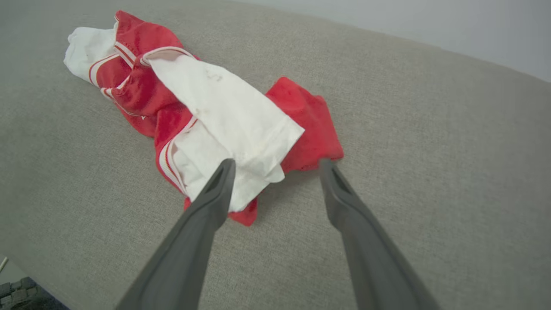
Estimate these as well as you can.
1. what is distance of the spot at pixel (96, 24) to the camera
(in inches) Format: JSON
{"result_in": 13.9}
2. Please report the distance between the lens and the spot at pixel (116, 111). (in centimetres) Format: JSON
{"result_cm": 25.2}
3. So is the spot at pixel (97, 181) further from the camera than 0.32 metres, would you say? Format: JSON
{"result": false}
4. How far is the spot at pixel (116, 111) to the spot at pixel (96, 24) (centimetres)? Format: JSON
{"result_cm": 23.6}
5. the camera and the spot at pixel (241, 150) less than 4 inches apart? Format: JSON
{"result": false}
